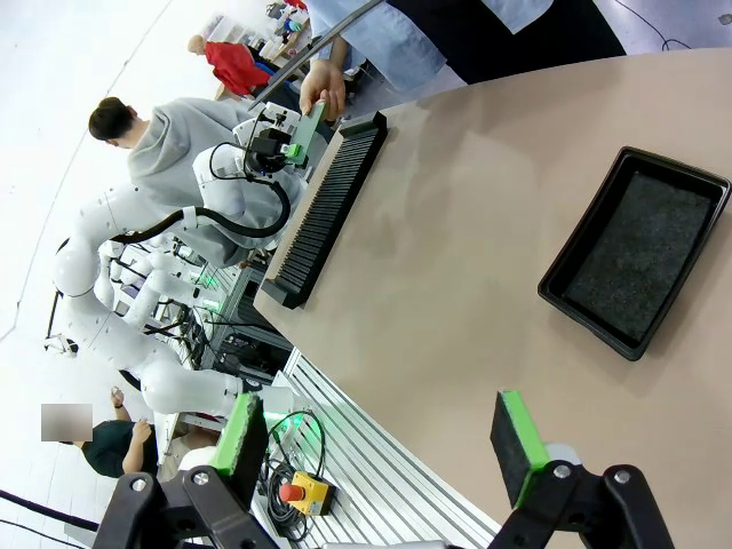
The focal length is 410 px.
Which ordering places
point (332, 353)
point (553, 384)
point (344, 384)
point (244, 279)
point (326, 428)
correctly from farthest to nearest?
1. point (244, 279)
2. point (326, 428)
3. point (332, 353)
4. point (344, 384)
5. point (553, 384)

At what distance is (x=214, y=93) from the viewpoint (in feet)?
13.710

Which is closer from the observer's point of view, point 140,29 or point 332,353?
point 332,353

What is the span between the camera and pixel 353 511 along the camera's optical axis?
0.720 m

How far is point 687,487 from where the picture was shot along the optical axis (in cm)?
22.2

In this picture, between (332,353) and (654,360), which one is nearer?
(654,360)

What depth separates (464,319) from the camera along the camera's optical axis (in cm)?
50.1

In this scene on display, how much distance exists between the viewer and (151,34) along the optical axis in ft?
11.987

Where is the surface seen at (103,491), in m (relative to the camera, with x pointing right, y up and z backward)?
(-2.391, -1.895, -2.858)

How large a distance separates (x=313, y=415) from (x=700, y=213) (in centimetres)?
87.1

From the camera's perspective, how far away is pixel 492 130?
0.598m

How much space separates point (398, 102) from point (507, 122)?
263.9cm

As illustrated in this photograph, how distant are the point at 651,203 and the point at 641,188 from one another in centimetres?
2.3

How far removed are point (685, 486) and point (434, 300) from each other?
1.302 ft

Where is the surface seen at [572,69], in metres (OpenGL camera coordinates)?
(0.303, 0.314, -0.498)

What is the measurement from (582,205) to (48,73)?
206.62 inches

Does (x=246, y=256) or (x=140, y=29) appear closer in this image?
(x=246, y=256)

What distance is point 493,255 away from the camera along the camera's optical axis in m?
0.503

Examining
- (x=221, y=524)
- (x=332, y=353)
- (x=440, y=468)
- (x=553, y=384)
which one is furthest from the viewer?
(x=332, y=353)

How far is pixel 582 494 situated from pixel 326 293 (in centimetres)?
74.9

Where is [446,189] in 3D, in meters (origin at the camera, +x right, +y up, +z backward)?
(0.127, 0.148, -0.638)

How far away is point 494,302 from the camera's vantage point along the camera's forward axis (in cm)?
47.3

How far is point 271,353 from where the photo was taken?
8.702 ft
